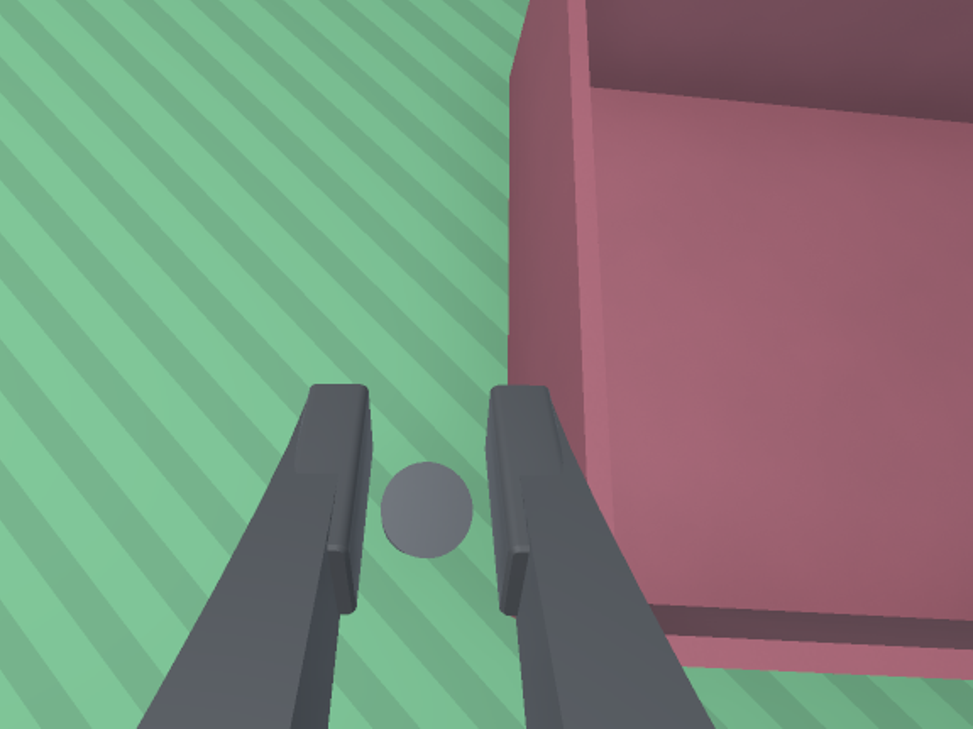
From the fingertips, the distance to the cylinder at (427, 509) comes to 6.3 cm.
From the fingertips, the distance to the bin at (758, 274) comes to 19.0 cm.
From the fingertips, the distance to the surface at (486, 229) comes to 15.1 cm.
